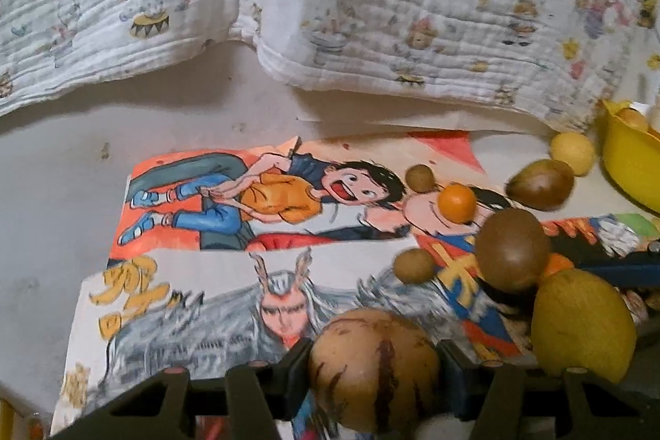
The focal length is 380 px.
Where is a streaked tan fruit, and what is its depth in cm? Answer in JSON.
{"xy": [373, 369], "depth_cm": 12.3}
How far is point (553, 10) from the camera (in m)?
0.32
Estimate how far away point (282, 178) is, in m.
0.34
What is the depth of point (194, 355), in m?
0.19
